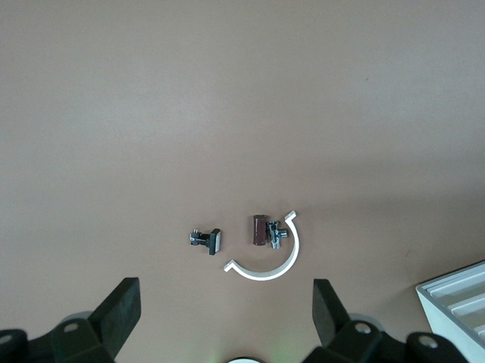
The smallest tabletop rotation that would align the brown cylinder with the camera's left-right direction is 90°.
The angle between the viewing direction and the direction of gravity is 10°.
